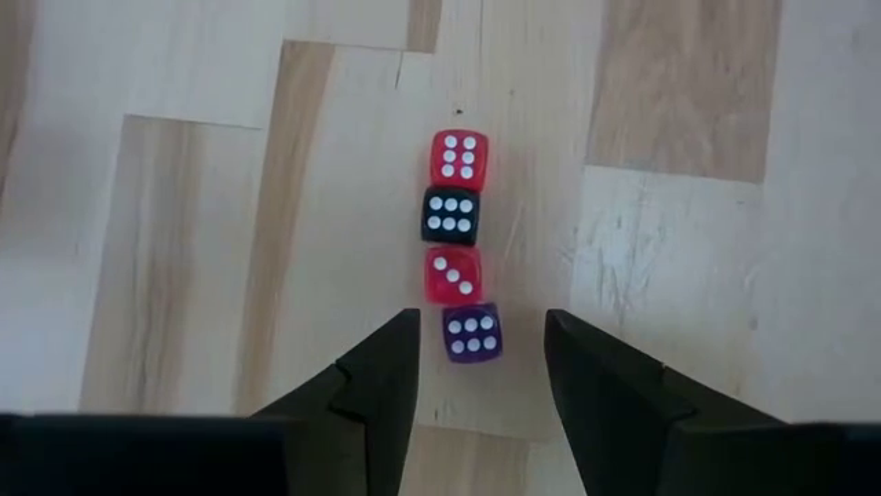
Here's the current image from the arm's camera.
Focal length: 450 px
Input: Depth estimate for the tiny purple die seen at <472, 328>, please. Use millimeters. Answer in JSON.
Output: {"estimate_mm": 107}
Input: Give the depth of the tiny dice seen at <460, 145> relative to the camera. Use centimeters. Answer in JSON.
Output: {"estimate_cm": 10.9}
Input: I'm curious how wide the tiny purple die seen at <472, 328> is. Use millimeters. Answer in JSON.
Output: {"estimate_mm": 13}
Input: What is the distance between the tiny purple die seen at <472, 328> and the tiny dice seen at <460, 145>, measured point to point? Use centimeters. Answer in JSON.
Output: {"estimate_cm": 4.4}
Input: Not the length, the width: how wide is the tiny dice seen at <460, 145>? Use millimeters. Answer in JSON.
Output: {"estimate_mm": 13}
